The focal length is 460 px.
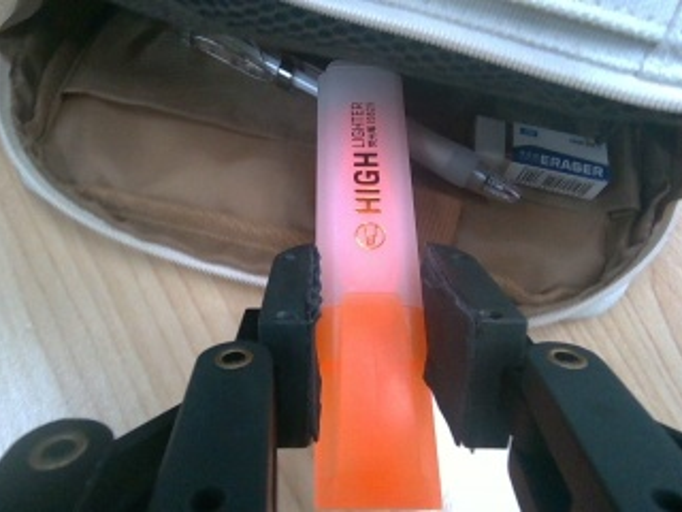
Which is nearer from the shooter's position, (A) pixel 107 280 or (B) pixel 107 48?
(A) pixel 107 280

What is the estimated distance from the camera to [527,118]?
0.156 meters

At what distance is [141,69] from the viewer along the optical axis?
0.163 metres

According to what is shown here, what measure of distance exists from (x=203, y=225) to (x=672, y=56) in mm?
122

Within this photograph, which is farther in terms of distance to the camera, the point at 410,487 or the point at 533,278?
the point at 533,278

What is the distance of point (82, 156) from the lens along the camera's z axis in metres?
0.153

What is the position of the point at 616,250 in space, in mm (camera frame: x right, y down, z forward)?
(86, -2, 146)

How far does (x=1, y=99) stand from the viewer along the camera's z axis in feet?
0.465

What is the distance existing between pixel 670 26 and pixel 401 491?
9.2cm

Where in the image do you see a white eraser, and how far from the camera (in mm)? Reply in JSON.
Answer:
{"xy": [553, 161], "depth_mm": 147}

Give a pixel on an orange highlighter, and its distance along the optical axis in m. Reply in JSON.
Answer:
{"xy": [363, 161], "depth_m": 0.101}

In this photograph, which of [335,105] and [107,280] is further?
[107,280]

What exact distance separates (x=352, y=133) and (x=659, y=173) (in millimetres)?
107

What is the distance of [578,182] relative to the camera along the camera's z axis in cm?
14.7

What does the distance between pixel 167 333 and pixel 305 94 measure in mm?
93

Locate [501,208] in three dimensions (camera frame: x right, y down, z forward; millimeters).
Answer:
(52, -16, 152)

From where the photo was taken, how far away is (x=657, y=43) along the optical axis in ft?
0.280

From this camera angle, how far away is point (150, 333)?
137 mm

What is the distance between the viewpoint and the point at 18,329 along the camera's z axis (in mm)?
136

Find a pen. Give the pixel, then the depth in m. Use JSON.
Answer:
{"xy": [252, 56], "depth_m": 0.162}
